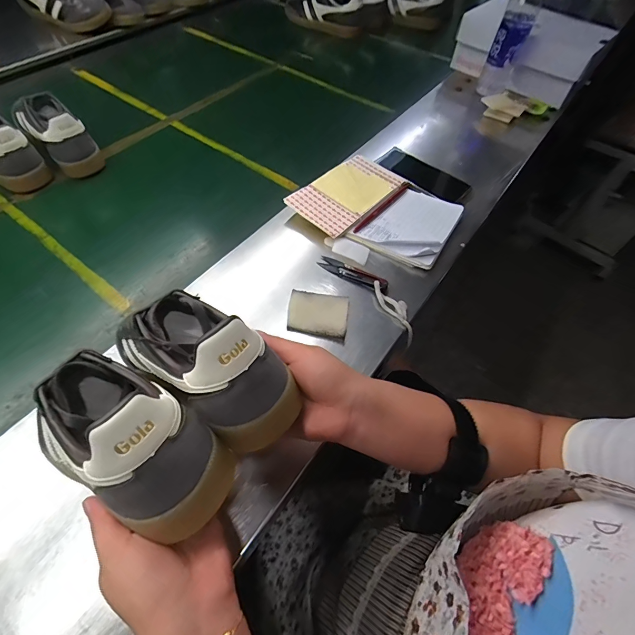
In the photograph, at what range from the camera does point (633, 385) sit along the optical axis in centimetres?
123.2

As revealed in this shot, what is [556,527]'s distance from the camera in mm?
226

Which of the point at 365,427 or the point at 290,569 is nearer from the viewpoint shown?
the point at 365,427

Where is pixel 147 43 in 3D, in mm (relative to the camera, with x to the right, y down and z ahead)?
(-494, -794, 1066)

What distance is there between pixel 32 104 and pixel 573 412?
1.676 meters

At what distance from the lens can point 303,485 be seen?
0.550 metres

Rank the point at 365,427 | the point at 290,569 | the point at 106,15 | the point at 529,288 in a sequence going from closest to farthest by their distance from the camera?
1. the point at 365,427
2. the point at 290,569
3. the point at 106,15
4. the point at 529,288

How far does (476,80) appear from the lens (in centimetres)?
84.7

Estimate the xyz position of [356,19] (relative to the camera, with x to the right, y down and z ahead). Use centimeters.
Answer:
(11.1, -85.1, 105.0)

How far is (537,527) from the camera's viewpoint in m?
0.234

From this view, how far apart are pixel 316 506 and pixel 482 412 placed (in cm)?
31.2

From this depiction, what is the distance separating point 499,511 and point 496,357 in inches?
44.62

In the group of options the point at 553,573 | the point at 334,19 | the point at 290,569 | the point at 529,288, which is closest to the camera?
the point at 553,573

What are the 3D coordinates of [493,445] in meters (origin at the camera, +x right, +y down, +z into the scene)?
(0.148, 0.107, 0.309)

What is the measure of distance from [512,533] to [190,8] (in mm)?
1396

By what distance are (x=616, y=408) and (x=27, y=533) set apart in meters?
1.583

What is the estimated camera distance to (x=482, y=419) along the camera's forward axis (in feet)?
1.059

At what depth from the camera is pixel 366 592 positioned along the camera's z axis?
0.365m

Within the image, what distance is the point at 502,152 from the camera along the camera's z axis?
858 millimetres

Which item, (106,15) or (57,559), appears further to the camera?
(106,15)

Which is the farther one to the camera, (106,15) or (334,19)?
(334,19)

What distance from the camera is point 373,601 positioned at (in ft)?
1.154

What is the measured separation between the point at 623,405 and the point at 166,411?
5.069 ft
